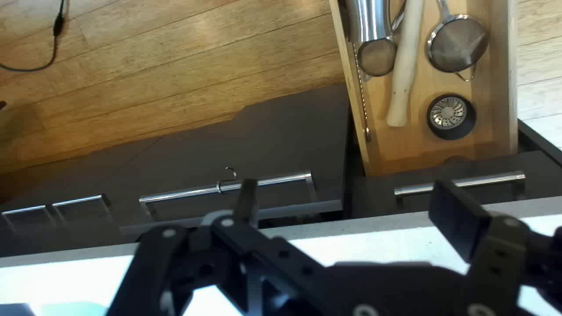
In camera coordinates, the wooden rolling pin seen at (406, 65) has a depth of 582mm.
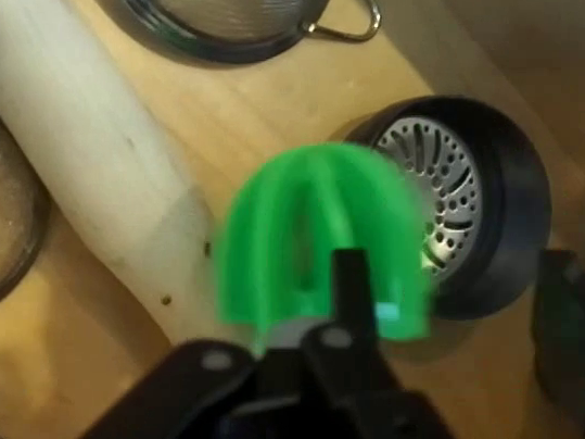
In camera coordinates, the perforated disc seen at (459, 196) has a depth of 315mm.
